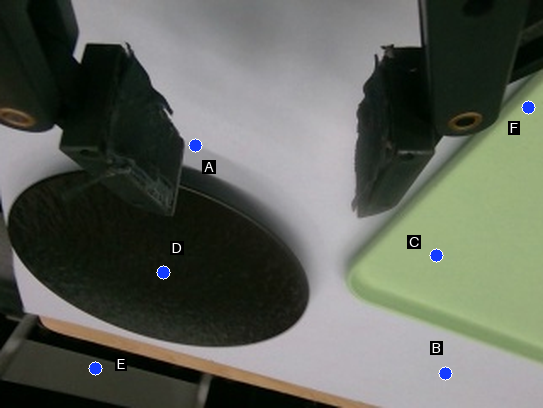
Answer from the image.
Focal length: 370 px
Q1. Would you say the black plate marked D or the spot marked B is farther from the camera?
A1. spot marked B

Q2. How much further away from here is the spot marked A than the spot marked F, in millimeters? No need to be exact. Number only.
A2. 49

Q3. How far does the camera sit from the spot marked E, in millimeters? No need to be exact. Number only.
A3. 1602

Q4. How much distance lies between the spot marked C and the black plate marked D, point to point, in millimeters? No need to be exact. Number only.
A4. 203

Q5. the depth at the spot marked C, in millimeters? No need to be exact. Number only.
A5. 242

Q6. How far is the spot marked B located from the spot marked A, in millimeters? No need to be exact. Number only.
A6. 351

